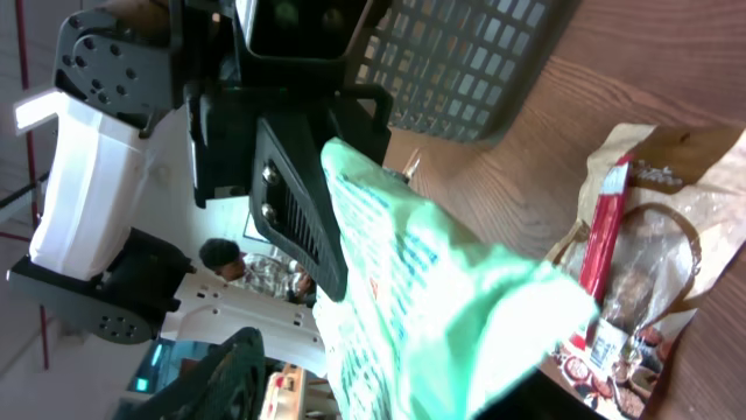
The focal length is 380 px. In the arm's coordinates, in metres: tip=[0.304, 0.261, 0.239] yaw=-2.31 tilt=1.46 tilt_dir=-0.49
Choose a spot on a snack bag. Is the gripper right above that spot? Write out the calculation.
Snack bag: at (457, 310)
Going straight down, the gripper lands: right of the image
Offset right in the image ≈ 0.038 m, ignoring height (the point only appears left of the landing spot because of the viewpoint)
Offset up in the image ≈ -0.014 m
Image right, in the arm's axes = (cos(yaw), sin(yaw)) = (cos(-2.31), sin(-2.31)) = (-0.674, -0.739)
Image up, in the arm's axes = (-sin(yaw), cos(yaw)) = (0.739, -0.674)
Move = offset right * image right + offset up * image up = 0.038 * (-0.674, -0.739) + (-0.014) * (0.739, -0.674) = (-0.036, -0.019) m
Target = tip + move = (0.304, 0.261) + (-0.036, -0.019) = (0.268, 0.242) m
Length of the move = sqrt((-0.036)^2 + (-0.019)^2) = 0.041 m
Lined up (within 0.02 m)? 0.041 >= 0.02, so no
